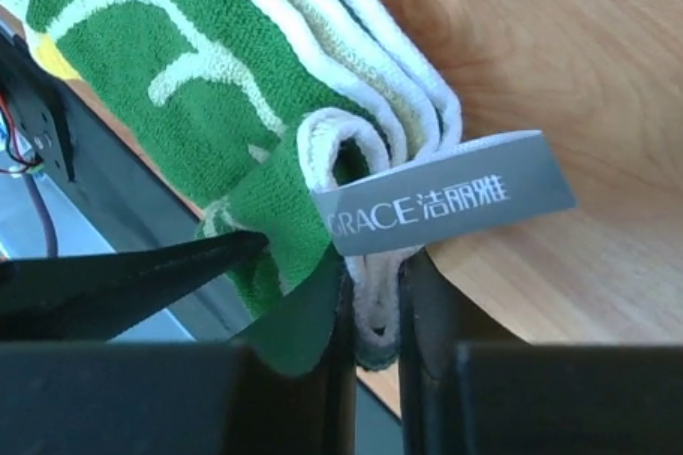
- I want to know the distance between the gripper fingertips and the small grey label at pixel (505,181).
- 5.9 cm
